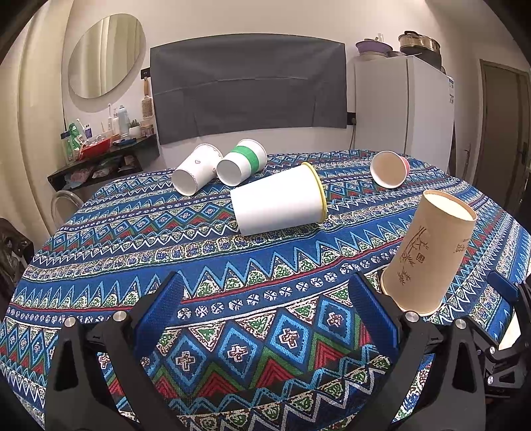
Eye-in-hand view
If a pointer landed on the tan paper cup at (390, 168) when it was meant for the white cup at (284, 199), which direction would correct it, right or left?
left

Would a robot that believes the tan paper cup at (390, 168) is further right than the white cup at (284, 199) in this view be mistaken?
no

